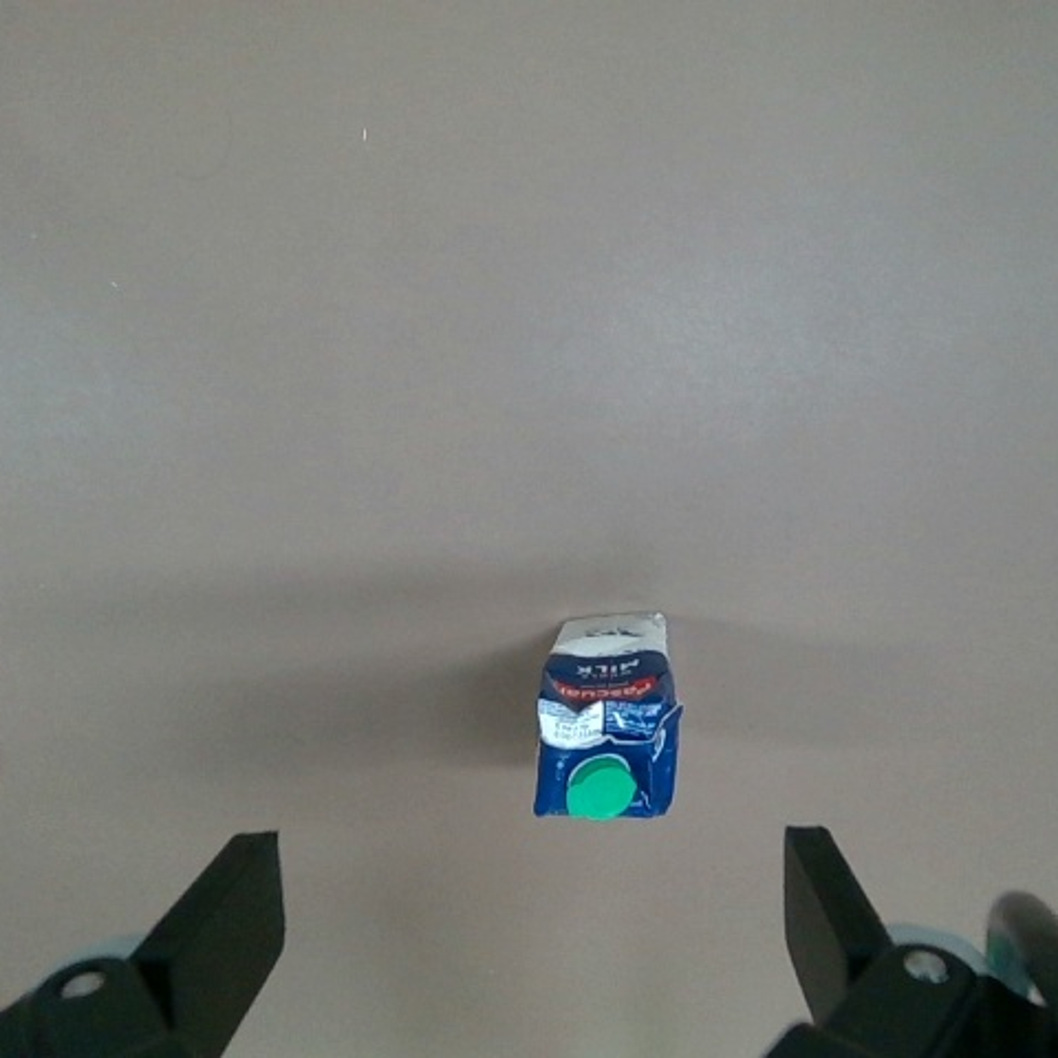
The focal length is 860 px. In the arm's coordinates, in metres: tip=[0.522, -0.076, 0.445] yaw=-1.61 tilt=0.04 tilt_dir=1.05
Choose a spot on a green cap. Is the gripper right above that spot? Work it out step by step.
Green cap: at (600, 792)
Spot straight below the gripper: (590, 555)
Error right in the picture ~ 0.010 m
Error up in the picture ~ -0.092 m
Picture right, in the arm's axes = (cos(yaw), sin(yaw)) = (cos(-1.61), sin(-1.61)) = (-0.039, -0.999)
Picture up, in the arm's axes = (-sin(yaw), cos(yaw)) = (0.999, -0.039)
Move = error right * picture right + error up * picture up = 0.010 * (-0.039, -0.999) + (-0.092) * (0.999, -0.039) = (-0.092, -0.006) m
Goal = tip + move = (0.522, -0.076) + (-0.092, -0.006) = (0.430, -0.082) m
Distance to move = sqrt((-0.092)**2 + (-0.006)**2) = 0.092 m
Lined up (within 0.02 m)? 0.092 >= 0.02, so no
